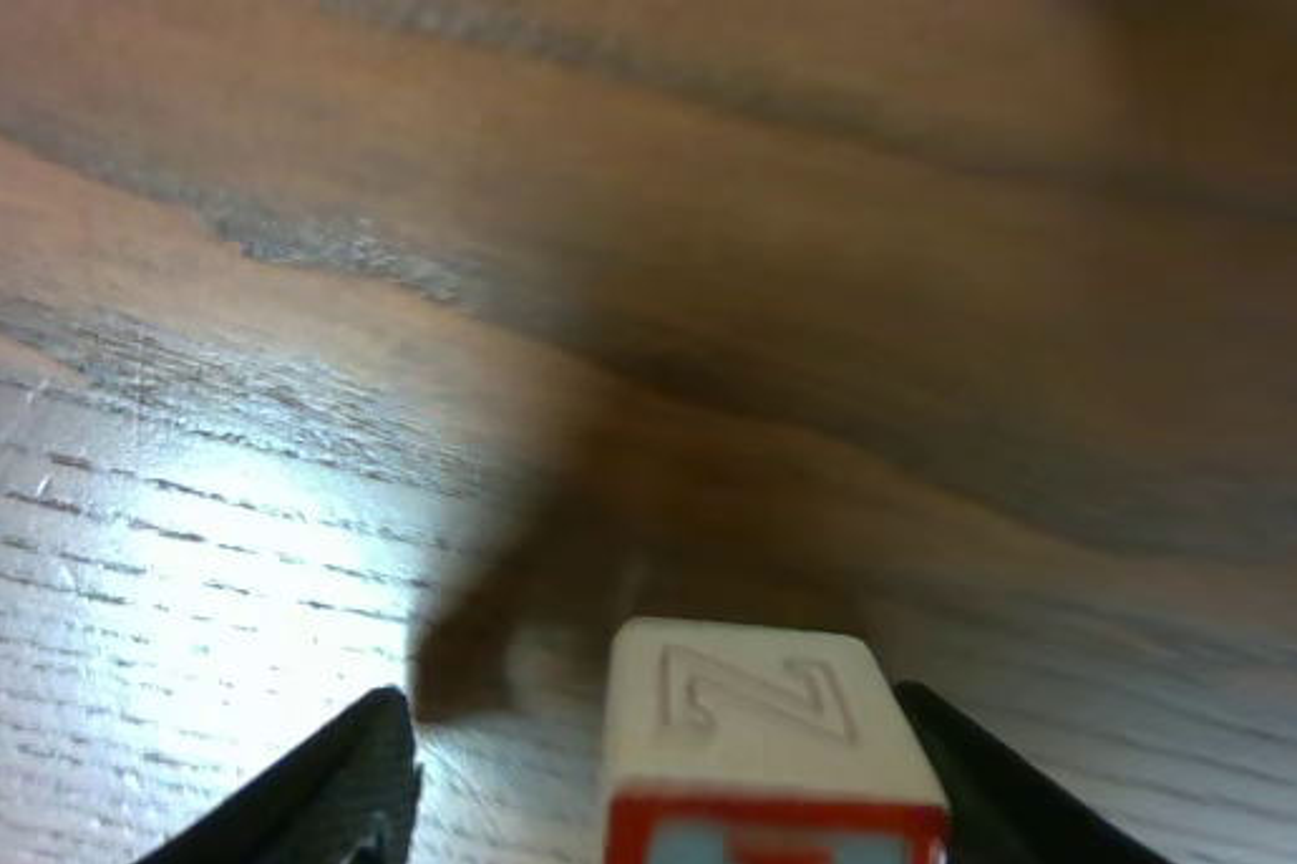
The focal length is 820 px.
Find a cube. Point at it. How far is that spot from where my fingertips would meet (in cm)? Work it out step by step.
Where the fingertips would meet: at (632, 749), depth ≈ 9.5 cm
Cube: at (774, 794), depth ≈ 6.9 cm
Ahead = object depth - fingertip depth = 6.9 - 9.5 = -2.6 cm
Right of the fingertips ≈ 1.2 cm
Down from the fingertips ≈ -0.6 cm
Distance = √(ahead² + right² + down²) = √((-2.6)² + 1.2² + (-0.6)²) = 2.9 cm
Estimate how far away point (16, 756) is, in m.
0.103
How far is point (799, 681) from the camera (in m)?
0.085
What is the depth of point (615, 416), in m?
0.092
